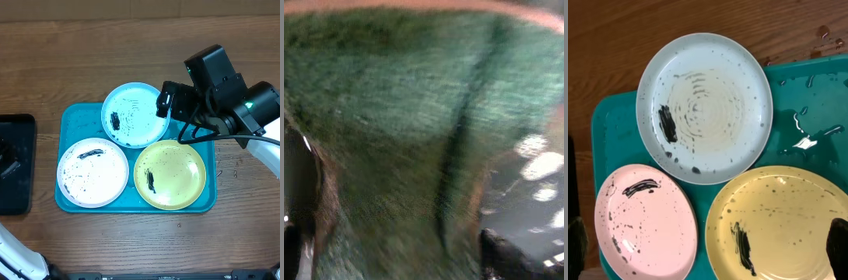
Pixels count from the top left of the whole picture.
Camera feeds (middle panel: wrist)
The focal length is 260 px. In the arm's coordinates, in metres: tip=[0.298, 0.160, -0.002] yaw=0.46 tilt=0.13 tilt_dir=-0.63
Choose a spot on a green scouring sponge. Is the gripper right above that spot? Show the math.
Green scouring sponge: at (404, 122)
Where the gripper would land: (386, 240)
Offset right in the image ~ 0.003 m
Offset up in the image ~ 0.050 m
Image right, in the arm's axes = (cos(yaw), sin(yaw)) = (cos(0.46), sin(0.46)) = (0.896, 0.444)
Image up, in the arm's axes = (-sin(yaw), cos(yaw)) = (-0.444, 0.896)
Move = offset right * image right + offset up * image up = 0.003 * (0.896, 0.444) + 0.050 * (-0.444, 0.896) = (-0.020, 0.046) m
Goal = tip + move = (0.298, 0.160) + (-0.020, 0.046) = (0.278, 0.206) m
Distance to move = sqrt((-0.020)**2 + 0.046**2) = 0.050 m
Lined up (within 0.02 m)? 0.050 >= 0.02, so no
